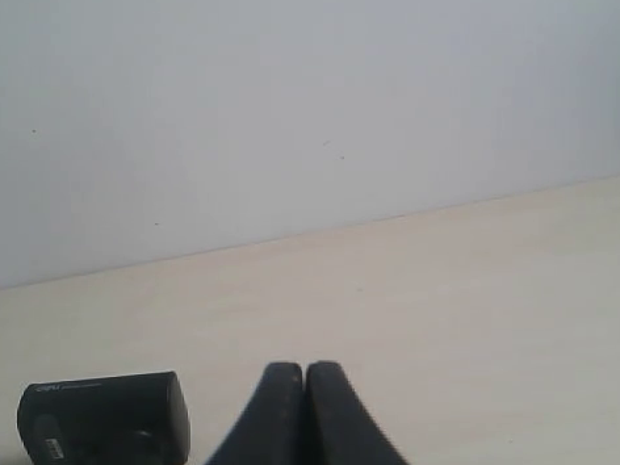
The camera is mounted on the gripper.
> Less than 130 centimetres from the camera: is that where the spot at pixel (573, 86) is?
Yep.
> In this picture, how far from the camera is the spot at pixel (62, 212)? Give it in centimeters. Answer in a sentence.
It's 63.5 centimetres away.
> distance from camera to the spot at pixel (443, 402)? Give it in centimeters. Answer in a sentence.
It's roughly 42.6 centimetres from the lens.
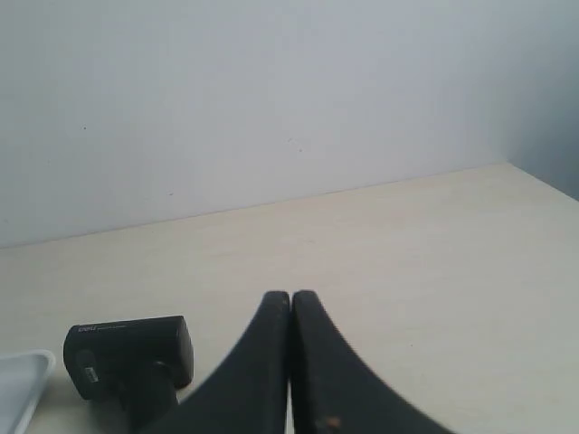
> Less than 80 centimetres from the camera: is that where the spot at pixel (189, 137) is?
Yep.
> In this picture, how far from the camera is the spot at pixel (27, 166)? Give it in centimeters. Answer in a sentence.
It's 60.3 centimetres away.
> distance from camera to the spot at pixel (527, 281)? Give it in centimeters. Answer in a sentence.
It's roughly 44.4 centimetres from the lens.
